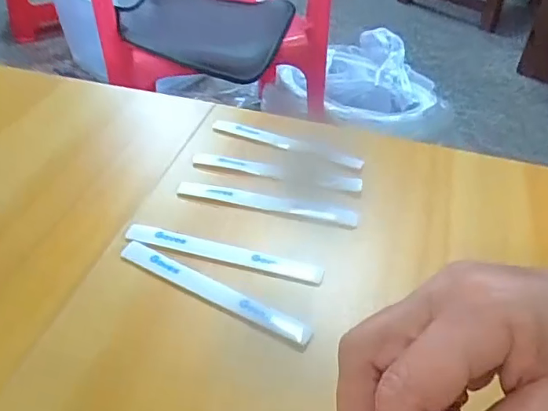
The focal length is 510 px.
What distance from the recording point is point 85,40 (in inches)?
60.97

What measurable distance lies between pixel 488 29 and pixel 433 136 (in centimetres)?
72.9

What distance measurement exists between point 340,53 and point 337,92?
0.635 feet

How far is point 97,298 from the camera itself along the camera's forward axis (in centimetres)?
28.4

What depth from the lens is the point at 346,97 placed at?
1226 millimetres

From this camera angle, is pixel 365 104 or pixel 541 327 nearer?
pixel 541 327

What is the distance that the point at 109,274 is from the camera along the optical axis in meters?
0.29

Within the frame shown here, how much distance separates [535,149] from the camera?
4.506ft

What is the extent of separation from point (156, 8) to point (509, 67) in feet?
3.52

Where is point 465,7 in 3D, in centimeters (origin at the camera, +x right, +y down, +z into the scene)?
(66.4, -68.6, 177.3)

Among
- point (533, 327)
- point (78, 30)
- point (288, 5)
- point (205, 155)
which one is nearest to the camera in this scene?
point (533, 327)

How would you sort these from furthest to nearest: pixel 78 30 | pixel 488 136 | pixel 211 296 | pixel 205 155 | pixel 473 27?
pixel 473 27, pixel 78 30, pixel 488 136, pixel 205 155, pixel 211 296

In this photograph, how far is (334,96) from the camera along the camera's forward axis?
1.22 meters

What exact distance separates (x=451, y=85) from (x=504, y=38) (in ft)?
1.30

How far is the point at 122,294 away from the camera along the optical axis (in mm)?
283

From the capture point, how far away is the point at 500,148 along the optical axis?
1.35m

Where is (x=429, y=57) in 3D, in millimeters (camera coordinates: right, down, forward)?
(479, -457, 1585)

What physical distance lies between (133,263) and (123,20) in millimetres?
1077

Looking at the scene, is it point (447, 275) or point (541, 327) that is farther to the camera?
point (447, 275)

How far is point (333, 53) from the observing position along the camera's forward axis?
1.31 meters

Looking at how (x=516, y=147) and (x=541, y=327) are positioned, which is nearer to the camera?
(x=541, y=327)

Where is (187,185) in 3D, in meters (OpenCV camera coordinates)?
(-0.058, -0.013, 0.345)
